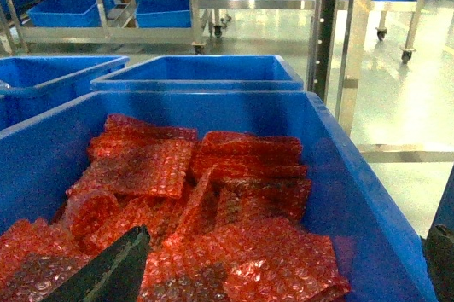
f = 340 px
Is the large blue bin at (x=26, y=164) sitting left or right of the fingertips? Tell me briefly.
Answer:
Relative to the end effector, the large blue bin at (x=26, y=164) falls on the left.
Would the large blue bin at (x=26, y=164) remain out ahead of the end effector after it moves 0.3 m forward?
Answer:
no
